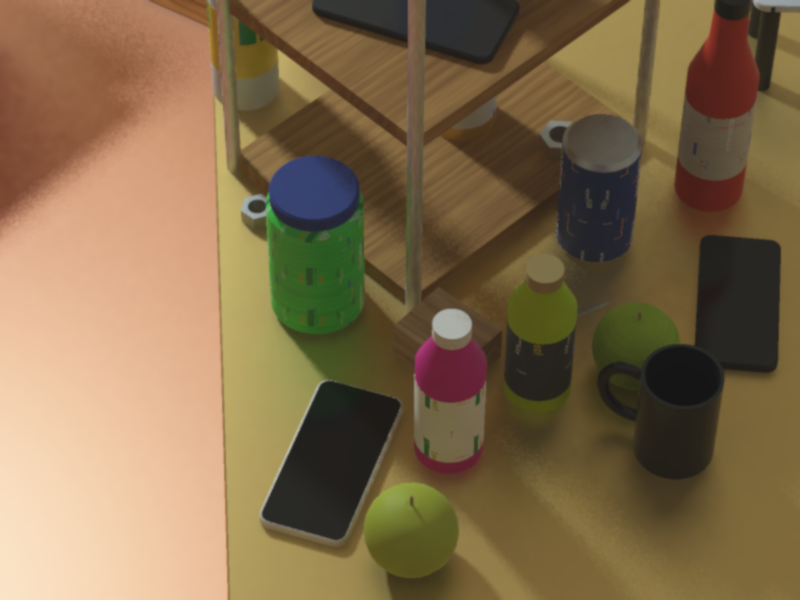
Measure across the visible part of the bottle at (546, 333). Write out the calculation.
Real span ≈ 5.4 cm
Opposite edges: (506, 331), (574, 335)
Apparent span = √((574 − 506)² + (335 − 331)²) = 68 px
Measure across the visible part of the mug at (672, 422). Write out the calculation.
Real span ≈ 10.7 cm
Opposite edges: (651, 353), (690, 476)
Apparent span = √((690 − 651)² + (476 − 353)²) = 129 px
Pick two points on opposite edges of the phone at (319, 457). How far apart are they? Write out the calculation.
Real span ≈ 7.4 cm
Opposite edges: (290, 445), (373, 480)
Apparent span = √((373 − 290)² + (480 − 445)²) = 90 px
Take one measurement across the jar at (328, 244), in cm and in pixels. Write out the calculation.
Real span ≈ 7.7 cm
Opposite edges: (268, 245), (363, 244)
Apparent span = √((363 − 268)² + (245 − 244)²) = 95 px
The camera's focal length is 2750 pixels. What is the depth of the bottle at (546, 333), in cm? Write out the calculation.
Depth = focal length × real span / apparent span = 2750 × 5.4 / 68 = 218.4 cm
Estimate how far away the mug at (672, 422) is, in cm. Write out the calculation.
Depth = focal length × real span / apparent span = 2750 × 10.7 / 129 = 228.1 cm
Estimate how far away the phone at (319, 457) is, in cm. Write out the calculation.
Depth = focal length × real span / apparent span = 2750 × 7.4 / 90 = 226.1 cm
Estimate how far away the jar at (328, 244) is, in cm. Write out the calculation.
Depth = focal length × real span / apparent span = 2750 × 7.7 / 95 = 222.9 cm
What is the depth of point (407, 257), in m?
2.248
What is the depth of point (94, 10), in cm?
342.3
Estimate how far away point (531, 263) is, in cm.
214.1
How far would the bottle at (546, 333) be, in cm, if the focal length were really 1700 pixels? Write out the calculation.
Depth = focal length × real span / apparent span = 1700 × 5.4 / 68 = 135.0 cm
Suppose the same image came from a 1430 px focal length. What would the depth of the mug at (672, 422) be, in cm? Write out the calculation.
Depth = focal length × real span / apparent span = 1430 × 10.7 / 129 = 118.6 cm
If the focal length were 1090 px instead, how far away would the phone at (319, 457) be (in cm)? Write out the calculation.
Depth = focal length × real span / apparent span = 1090 × 7.4 / 90 = 89.6 cm
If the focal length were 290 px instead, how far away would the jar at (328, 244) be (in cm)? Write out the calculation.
Depth = focal length × real span / apparent span = 290 × 7.7 / 95 = 23.5 cm
